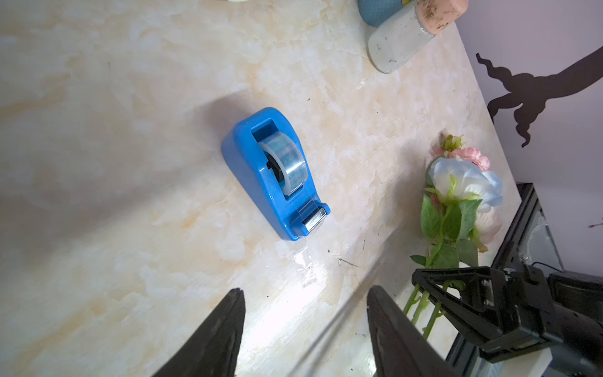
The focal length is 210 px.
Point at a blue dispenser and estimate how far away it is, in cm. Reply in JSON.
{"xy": [294, 212], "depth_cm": 20.5}
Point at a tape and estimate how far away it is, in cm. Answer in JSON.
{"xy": [277, 145], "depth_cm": 17.1}
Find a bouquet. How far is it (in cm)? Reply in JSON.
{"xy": [461, 224], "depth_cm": 26.8}
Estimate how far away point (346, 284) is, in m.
0.26
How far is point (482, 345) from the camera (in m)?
0.22
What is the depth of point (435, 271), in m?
0.25
